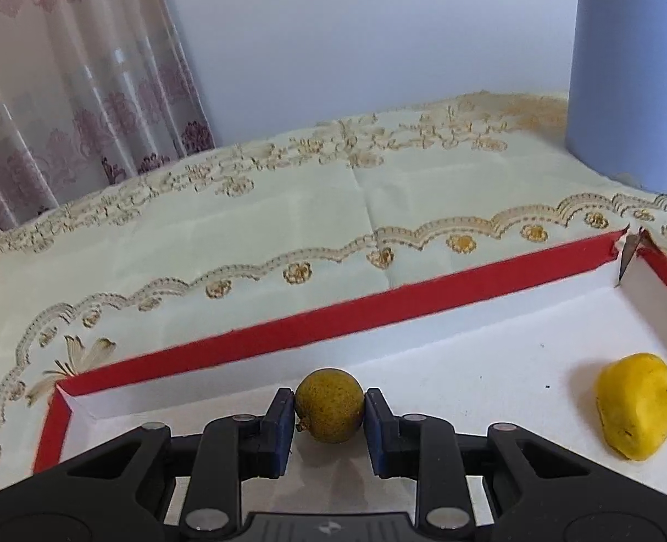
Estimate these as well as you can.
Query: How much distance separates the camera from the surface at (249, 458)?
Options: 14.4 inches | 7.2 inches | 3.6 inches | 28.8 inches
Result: 3.6 inches
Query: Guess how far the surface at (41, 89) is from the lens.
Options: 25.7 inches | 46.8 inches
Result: 25.7 inches
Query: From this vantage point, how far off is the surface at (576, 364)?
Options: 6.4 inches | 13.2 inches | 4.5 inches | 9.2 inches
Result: 6.4 inches
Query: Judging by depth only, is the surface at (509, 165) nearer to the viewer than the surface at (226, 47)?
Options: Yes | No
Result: Yes
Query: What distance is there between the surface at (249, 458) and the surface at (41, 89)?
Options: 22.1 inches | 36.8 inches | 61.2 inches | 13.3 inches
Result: 36.8 inches
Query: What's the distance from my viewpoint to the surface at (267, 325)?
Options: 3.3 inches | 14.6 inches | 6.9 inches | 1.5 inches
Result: 6.9 inches
